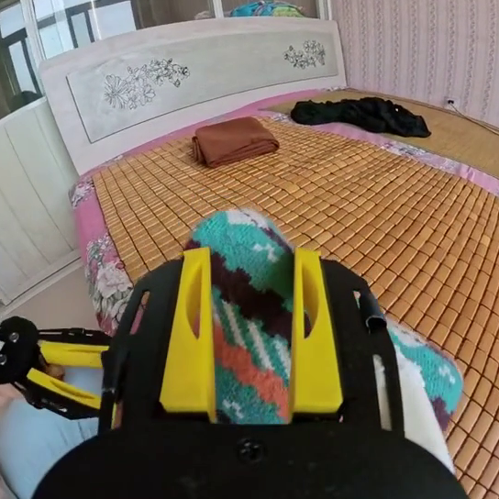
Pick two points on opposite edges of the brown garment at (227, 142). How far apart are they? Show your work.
Actual size ≈ 25.0 cm
Edge pixels: (193, 151), (268, 132)
Size in pixels = sqrt((268 - 193)^2 + (151 - 132)^2) = 77 px
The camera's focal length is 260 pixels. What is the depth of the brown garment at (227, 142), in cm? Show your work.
Depth = focal length * actual size / size in pixels = 260 * 25.0 / 77 = 84.4 cm
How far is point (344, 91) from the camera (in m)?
1.547
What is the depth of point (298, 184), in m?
0.624
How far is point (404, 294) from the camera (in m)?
0.358
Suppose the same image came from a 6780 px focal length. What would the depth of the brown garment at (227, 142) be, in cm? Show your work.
Depth = focal length * actual size / size in pixels = 6780 * 25.0 / 77 = 2201.3 cm
